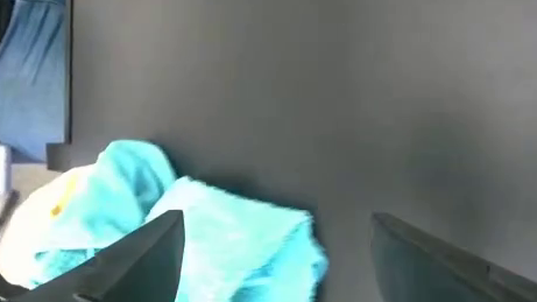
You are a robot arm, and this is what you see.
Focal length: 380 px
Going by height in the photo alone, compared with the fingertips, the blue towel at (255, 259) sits lower.
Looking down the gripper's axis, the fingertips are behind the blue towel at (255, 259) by 8cm.
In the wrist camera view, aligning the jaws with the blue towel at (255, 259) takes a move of 1cm to the left and 7cm down.
